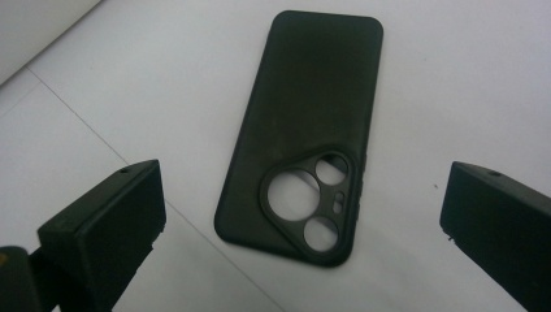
[INFO] the case @ (306, 130) camera distance (inches): 7
[INFO] depth reading for the table @ (455, 78) (inches): 7
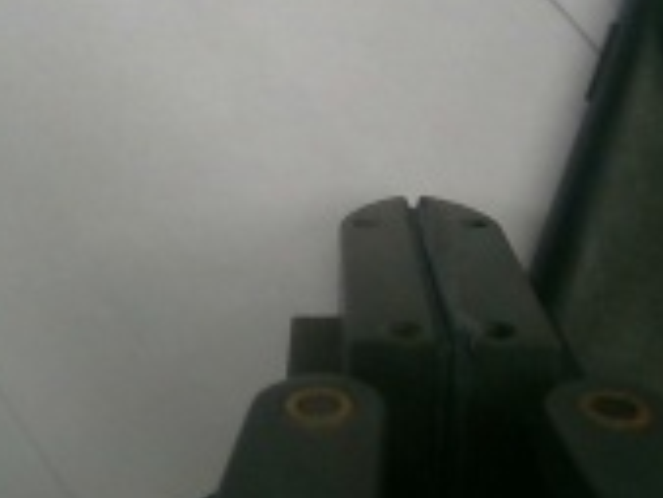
[INFO] point (511, 143) camera distance (inches): 4
[INFO] depth reading for point (515, 492) (inches): 3
